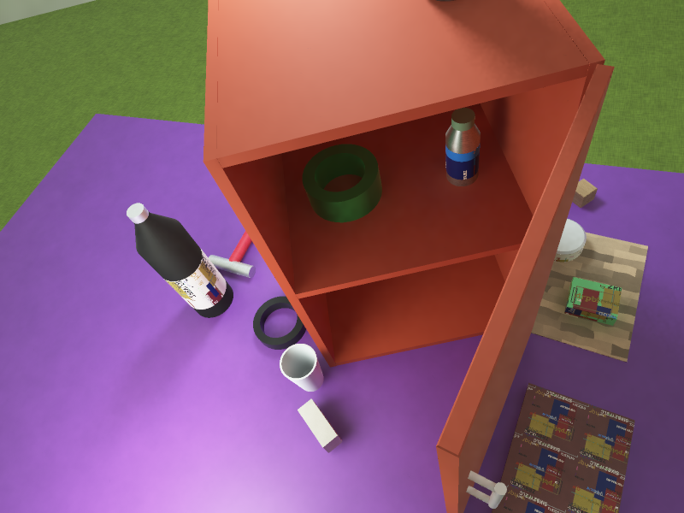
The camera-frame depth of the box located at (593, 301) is 843 mm.
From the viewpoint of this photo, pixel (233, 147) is 453 mm away.
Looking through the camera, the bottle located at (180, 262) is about 854 mm away.
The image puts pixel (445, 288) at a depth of 928 mm.
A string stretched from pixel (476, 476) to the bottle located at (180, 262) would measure 603 mm.
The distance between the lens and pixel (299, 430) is 852 mm.
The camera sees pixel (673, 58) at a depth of 2197 mm.
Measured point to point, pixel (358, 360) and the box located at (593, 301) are 427 mm apart.
